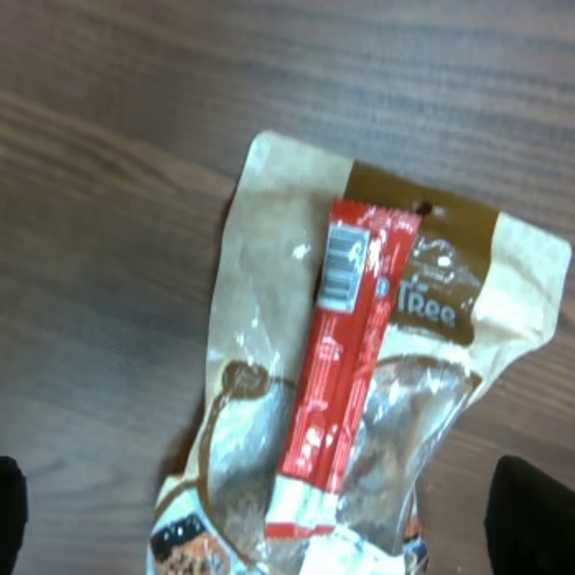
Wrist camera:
**Relative to the barcode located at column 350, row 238, does the gripper go toward or away from it when sliding slightly left in the camera's view?
1. toward
2. away from**
2

**From the camera's perspective, should a hand pushing the barcode sideways toward the gripper start on its right or left side?
1. right
2. left**
1

**With the gripper at the image centre, which of its sides is less likely to bump the snack pouch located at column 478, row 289, left or right?
1. right
2. left**
2

**If the image were flipped top to bottom before planning, on which side, right or left, would the snack pouch appear?
1. right
2. left**
1

